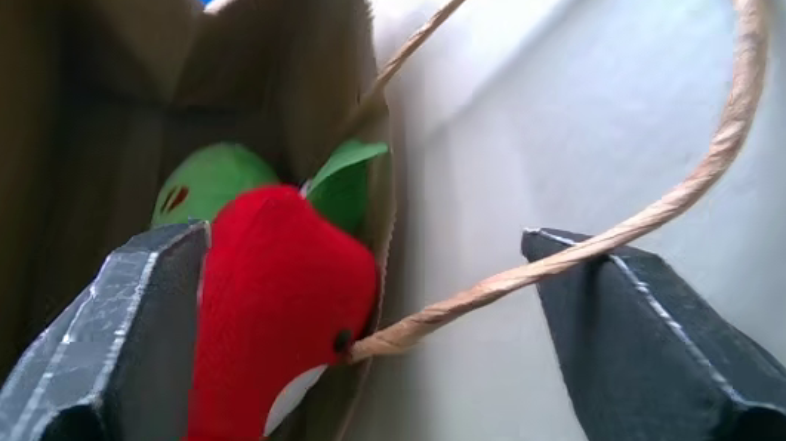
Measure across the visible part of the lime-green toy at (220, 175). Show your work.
Physical size: about 4.7 cm
Edge pixels: (153, 214), (258, 155)
Size in the image = sqrt((258 - 153)^2 + (214 - 155)^2) = 120 px
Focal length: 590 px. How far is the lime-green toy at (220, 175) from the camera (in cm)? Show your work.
Depth = focal length * physical size / size in the image = 590 * 4.7 / 120 = 23.1 cm
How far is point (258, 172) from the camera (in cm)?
22.2
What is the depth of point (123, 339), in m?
0.063
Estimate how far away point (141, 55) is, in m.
0.237
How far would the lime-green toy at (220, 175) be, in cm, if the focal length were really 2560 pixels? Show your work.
Depth = focal length * physical size / size in the image = 2560 * 4.7 / 120 = 100.3 cm
